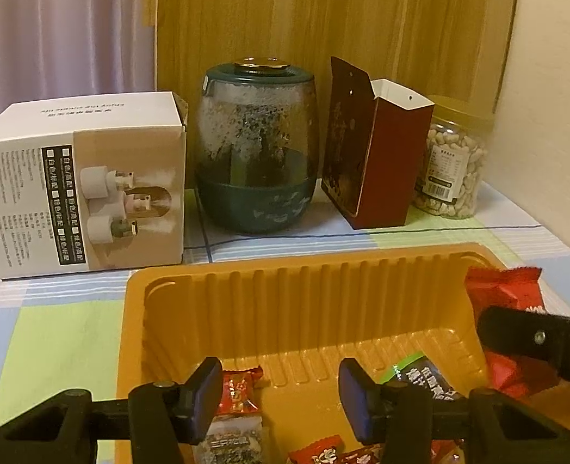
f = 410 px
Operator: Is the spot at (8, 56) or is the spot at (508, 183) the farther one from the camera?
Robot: the spot at (8, 56)
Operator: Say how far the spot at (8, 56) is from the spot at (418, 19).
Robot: 117.6 centimeters
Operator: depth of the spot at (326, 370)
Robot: 27.1 centimeters
